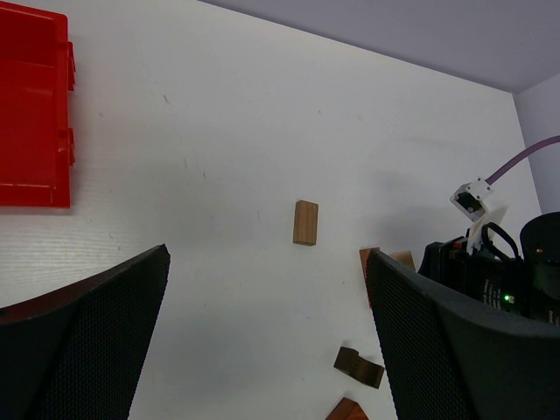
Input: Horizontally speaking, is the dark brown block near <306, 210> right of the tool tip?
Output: Yes.
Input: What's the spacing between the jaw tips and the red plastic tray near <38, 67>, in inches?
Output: 15.4
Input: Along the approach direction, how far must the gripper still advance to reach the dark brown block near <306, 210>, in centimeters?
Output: 22.9
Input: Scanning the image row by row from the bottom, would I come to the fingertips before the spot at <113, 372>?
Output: No.
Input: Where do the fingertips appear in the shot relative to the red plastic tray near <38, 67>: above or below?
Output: Below.
